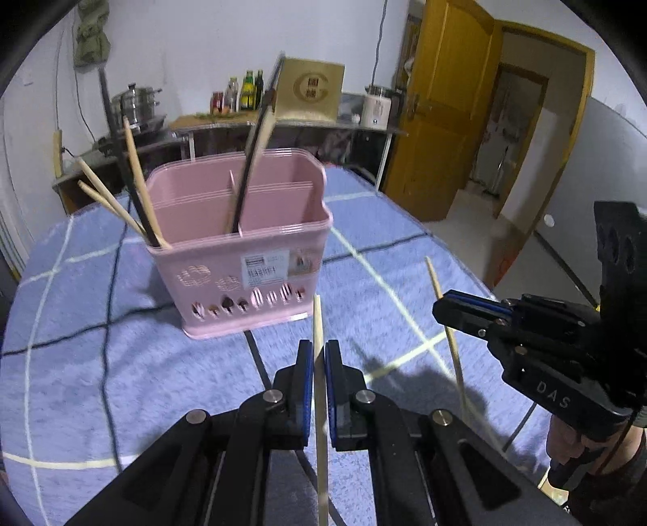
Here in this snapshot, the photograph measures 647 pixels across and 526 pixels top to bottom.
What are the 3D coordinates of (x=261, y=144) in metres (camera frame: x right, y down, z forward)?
(-0.043, -0.102, 0.159)

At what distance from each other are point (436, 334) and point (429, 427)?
0.730 feet

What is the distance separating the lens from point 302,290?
237 mm

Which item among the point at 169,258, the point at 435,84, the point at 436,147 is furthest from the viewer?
the point at 436,147

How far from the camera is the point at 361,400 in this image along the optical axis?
2.99 inches

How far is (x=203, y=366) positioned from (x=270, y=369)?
0.209 feet

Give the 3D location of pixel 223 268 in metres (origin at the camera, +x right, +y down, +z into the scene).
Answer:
(-0.075, -0.011, 0.181)

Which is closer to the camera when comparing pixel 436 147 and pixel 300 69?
pixel 300 69

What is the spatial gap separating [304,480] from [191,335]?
0.559ft

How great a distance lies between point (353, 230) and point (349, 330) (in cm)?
18.4

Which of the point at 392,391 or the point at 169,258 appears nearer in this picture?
the point at 169,258

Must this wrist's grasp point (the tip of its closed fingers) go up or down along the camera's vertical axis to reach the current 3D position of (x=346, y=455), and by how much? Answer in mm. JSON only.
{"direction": "down", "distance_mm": 106}

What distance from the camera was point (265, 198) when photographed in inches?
7.86

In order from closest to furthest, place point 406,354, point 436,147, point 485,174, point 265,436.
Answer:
point 265,436 → point 406,354 → point 436,147 → point 485,174

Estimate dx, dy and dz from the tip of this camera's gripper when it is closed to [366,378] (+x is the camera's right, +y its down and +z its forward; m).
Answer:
(0.043, 0.054, 0.087)

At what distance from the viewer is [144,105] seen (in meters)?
0.703

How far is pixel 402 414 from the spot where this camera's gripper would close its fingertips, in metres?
0.066

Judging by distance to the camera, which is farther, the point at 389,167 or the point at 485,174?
the point at 485,174

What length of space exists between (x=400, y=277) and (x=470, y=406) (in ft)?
0.608

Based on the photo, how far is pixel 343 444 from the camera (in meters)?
0.066

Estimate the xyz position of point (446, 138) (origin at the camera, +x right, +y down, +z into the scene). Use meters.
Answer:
(0.877, -1.004, 1.356)

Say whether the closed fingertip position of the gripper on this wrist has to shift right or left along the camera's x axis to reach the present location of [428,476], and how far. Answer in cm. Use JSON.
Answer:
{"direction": "right", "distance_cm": 3.3}

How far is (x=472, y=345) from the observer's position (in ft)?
0.839

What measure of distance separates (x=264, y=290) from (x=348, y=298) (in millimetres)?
104

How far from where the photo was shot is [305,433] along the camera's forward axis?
0.070m

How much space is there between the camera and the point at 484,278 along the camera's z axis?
1.522 m

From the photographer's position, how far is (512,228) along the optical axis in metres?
2.304
